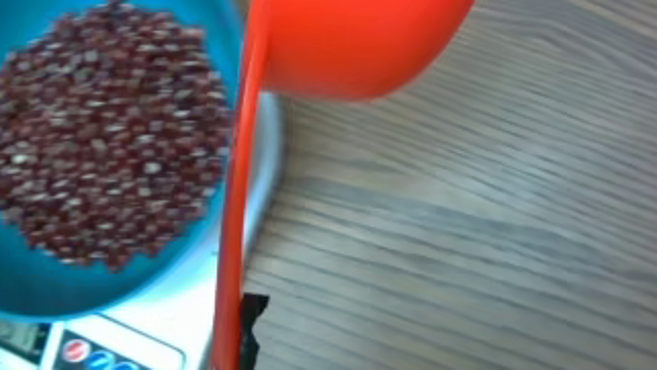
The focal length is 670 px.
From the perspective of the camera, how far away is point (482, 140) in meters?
0.330

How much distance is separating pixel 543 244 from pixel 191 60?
181 mm

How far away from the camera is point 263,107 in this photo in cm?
31.3

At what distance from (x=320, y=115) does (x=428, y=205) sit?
7.0 cm

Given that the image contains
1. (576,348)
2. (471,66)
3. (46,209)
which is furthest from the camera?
(471,66)

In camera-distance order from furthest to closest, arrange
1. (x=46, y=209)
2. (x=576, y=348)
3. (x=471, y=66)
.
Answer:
(x=471, y=66) > (x=576, y=348) > (x=46, y=209)

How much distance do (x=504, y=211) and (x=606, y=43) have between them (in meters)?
0.088

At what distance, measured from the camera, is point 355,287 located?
0.327 meters

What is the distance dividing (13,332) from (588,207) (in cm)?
28.9

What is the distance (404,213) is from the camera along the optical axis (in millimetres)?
329

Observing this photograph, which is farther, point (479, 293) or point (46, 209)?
point (479, 293)

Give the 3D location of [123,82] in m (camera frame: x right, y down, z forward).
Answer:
(-0.093, -0.046, 0.296)

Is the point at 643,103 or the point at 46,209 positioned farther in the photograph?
the point at 643,103

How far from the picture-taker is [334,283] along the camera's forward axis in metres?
0.328

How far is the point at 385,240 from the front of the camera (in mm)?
328

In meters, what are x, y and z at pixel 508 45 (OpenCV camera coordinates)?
(0.083, -0.064, 0.334)

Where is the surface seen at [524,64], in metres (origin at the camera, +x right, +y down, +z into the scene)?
(0.090, -0.055, 0.332)

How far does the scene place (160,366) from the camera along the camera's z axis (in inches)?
12.25

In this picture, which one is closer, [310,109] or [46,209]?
[46,209]

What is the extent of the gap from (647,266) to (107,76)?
0.257 m

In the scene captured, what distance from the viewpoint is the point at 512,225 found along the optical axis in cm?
32.3

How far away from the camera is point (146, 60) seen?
0.979 ft

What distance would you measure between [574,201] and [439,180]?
60 mm
